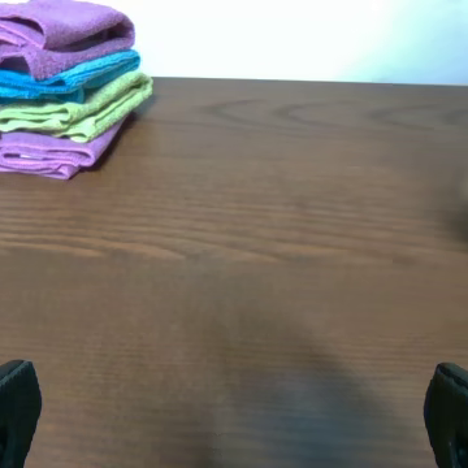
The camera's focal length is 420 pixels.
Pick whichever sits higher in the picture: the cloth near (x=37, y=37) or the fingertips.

The cloth near (x=37, y=37).

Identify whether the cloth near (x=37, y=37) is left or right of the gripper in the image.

Left.

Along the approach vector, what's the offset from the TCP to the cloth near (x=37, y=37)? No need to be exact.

33 centimetres.

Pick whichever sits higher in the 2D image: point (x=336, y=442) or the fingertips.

The fingertips.

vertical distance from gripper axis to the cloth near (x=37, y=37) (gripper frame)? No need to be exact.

Up: 7 centimetres.

